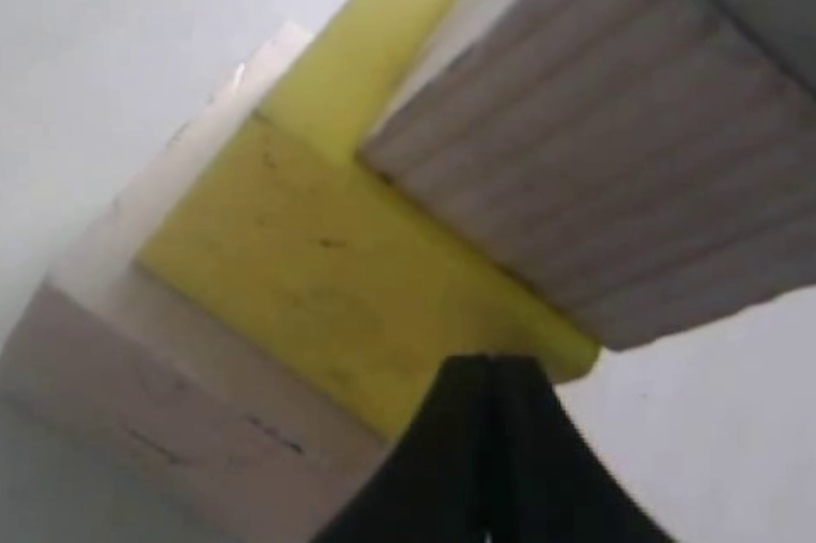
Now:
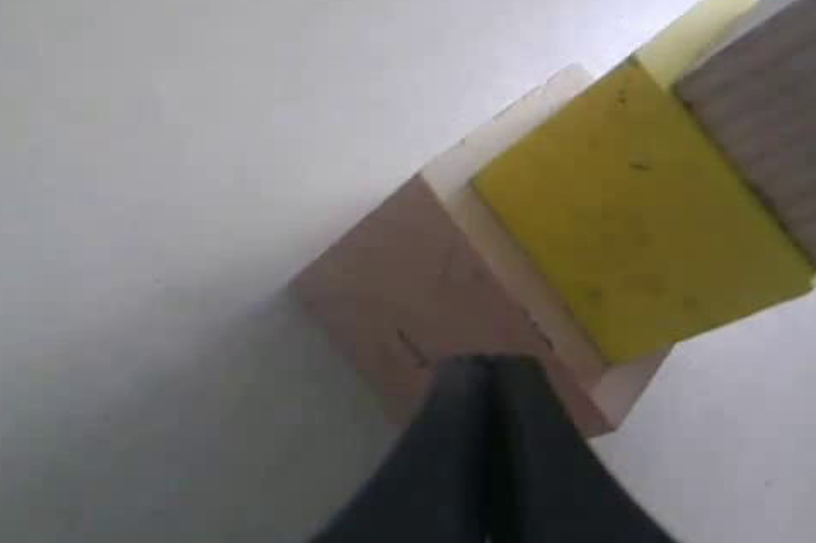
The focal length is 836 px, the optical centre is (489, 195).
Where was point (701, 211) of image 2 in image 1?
[439, 305]
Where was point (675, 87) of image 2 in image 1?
[358, 155]
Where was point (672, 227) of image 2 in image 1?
[410, 321]
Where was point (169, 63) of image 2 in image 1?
out of view
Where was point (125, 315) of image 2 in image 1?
out of view
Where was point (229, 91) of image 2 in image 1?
out of view
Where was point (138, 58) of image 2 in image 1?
out of view
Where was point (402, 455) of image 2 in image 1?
on the gripper
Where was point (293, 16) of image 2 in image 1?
out of view
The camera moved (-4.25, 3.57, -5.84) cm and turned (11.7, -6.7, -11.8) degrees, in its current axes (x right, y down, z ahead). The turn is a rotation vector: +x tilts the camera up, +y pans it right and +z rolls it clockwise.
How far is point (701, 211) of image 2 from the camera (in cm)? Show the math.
Same point in image 1: (439, 305)
Lens distortion: small
Corrected for the turn = (439, 305) rotated by (-11.7, 6.7, 11.8) degrees = (496, 481)
Shift in y = 481 − 211 = 270 px
Pixels from centre = 481 − 195 = 286 px
Depth = (focal length × move down − pixels from centre × move ahead) ÷ shift = (836 × 3.57 − 286 × (-5.84)) ÷ 270 = (2984.52 − (-1670.24)) ÷ 270 = 4654.76 ÷ 270 = 17.2 cm
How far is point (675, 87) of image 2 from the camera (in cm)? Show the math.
Same point in image 1: (358, 155)
Lens distortion: small
Corrected for the turn = (358, 155) rotated by (-11.7, 6.7, 11.8) degrees = (449, 309)
Shift in x = 449 − 675 = -226 px
Pixels from centre = 449 − 489 = -40 px
Depth = (focal length × move right − pixels from centre × move ahead) ÷ shift = (836 × (-4.25) − (-40) × (-5.84)) ÷ (-226) = (-3553 − 233.6) ÷ (-226) = -3786.6 ÷ (-226) = 16.8 cm
